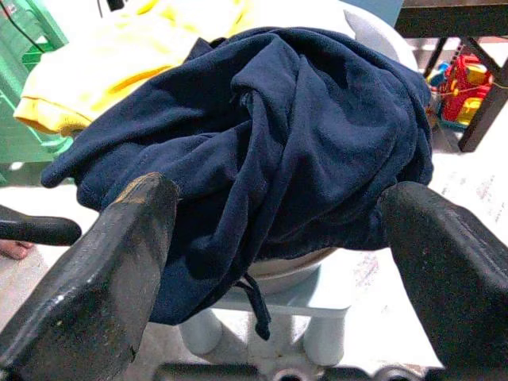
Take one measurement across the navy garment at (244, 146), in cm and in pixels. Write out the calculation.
Actual size ~ 17.2 cm
Edge pixels: (182, 64), (321, 248)
Apparent size = sqrt((321 - 182)**2 + (248 - 64)**2) = 231 px
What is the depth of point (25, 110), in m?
0.280
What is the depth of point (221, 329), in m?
0.712
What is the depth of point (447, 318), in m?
0.071
